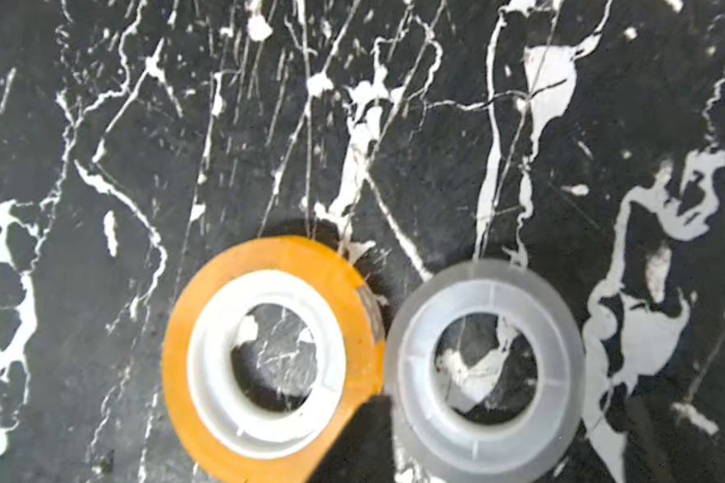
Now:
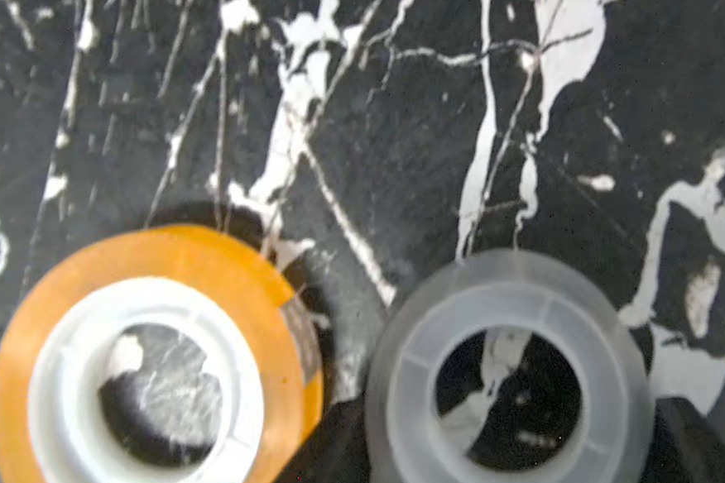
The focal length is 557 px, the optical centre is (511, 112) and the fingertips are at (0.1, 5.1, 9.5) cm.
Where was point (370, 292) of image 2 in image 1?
[414, 277]
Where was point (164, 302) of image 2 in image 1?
[276, 288]
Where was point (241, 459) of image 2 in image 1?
[329, 400]
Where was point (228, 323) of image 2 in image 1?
[320, 302]
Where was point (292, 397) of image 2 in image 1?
[365, 354]
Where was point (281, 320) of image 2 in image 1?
[357, 298]
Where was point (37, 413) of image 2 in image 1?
[193, 369]
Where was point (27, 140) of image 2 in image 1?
[179, 180]
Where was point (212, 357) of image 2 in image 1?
[310, 326]
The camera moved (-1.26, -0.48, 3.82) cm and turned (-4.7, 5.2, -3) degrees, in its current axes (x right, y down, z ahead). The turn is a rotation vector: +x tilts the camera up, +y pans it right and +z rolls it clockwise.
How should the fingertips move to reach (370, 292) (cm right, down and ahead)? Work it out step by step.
Match in image 1: (414, 277)
Lens distortion: small
Without the rotation = (414, 277) rotated by (4.7, -5.2, 3) degrees = (356, 225)
Shift in y = 225 - 292 = -67 px
Pixels from centre = 225 - 112 = 113 px
Depth = (focal length * move down - pixels from centre * move ahead) / shift = (557 * (-0.48) - 113 * 3.82) / (-67) = (-267.36 - 431.66) / (-67) = -699.02 / (-67) = 10.4 cm
Right of the camera: about -2.6 cm
Down from the camera: about 3.1 cm
Offset = (right, down, depth) - fingertips = (-2.6, 3.1, 10.4) - (0.1, 5.1, 9.5) = (-2.7, -2.0, 0.9) cm
Between the fingers? no
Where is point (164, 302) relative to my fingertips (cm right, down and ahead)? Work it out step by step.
Match in image 1: (276, 288)
Lens distortion: small
Without the rotation = (276, 288) rotated by (4.7, -5.2, 3) degrees = (212, 231)
Shift in y = 231 - 302 = -71 px
Pixels from centre = 231 - 112 = 119 px
Depth = (focal length * move down - pixels from centre * move ahead) / shift = (557 * (-0.48) - 119 * 3.82) / (-71) = (-267.36 - 454.58) / (-71) = -721.94 / (-71) = 10.2 cm
Right of the camera: about -6.4 cm
Down from the camera: about 3.3 cm
Offset = (right, down, depth) - fingertips = (-6.4, 3.3, 10.2) - (0.1, 5.1, 9.5) = (-6.5, -1.8, 0.7) cm
Between the fingers? no
